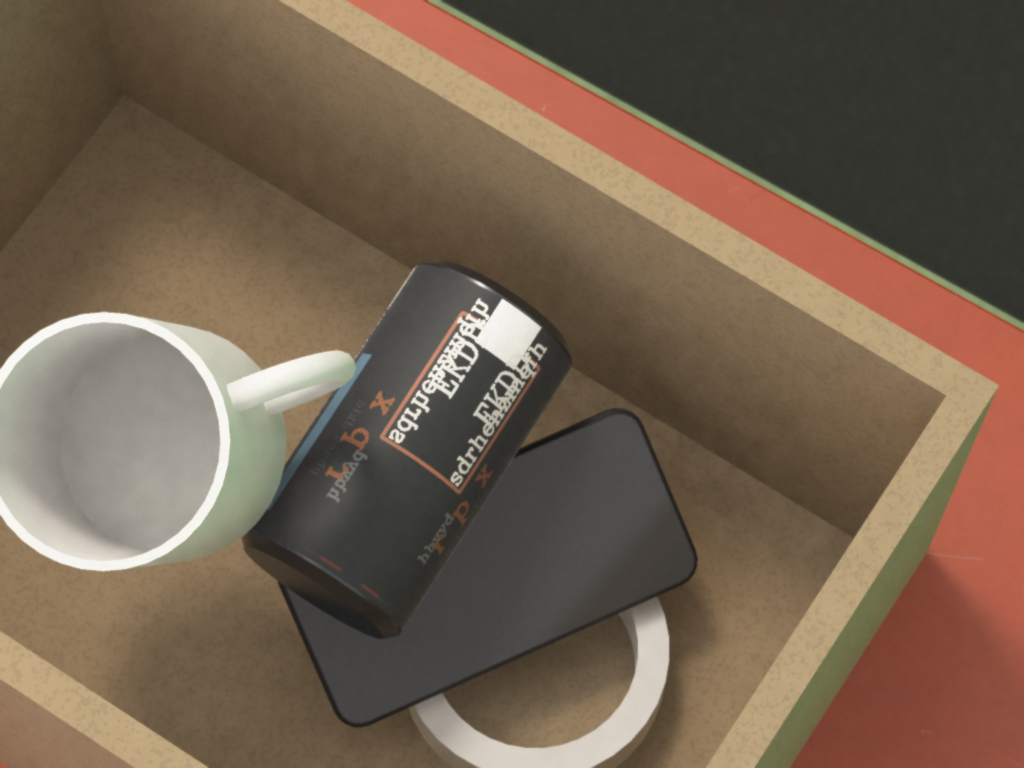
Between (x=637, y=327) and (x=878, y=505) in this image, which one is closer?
(x=878, y=505)

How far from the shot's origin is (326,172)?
1153 millimetres

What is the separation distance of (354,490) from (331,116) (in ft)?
0.508

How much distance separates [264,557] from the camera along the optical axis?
1.041 meters

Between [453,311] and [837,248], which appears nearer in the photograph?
[453,311]

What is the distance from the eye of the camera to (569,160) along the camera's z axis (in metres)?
1.021

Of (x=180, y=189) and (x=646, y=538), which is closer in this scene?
(x=646, y=538)

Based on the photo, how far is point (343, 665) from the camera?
1.087 meters

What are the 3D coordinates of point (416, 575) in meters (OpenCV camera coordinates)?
(-0.033, 0.066, 1.036)

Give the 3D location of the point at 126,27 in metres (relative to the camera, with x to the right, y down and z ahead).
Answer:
(-0.147, -0.136, 1.150)

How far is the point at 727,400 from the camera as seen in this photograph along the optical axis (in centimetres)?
110.7

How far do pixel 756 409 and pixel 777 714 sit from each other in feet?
0.575

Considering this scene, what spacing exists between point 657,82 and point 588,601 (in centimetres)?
87.0

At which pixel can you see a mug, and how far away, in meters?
(144, 439), 1.039 meters

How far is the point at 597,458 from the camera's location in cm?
109.6

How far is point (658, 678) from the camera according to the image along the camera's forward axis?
1.102 meters

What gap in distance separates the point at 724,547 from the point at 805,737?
0.277 ft

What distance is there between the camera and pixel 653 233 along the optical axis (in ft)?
3.348
